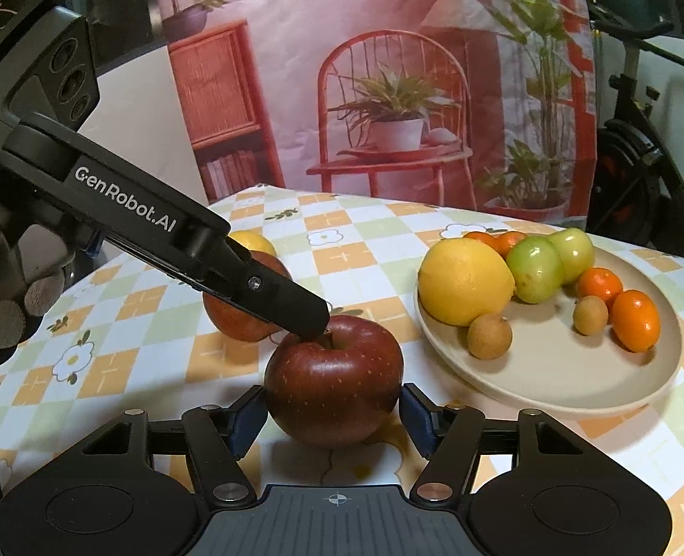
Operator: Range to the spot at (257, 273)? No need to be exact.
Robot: 12 cm
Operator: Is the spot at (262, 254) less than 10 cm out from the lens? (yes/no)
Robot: no
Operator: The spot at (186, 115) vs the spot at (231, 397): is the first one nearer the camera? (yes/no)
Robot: no
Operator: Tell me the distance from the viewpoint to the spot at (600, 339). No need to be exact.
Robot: 18 cm
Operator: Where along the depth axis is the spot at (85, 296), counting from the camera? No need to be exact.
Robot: 38 cm
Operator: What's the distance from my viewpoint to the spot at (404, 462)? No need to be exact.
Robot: 15 cm
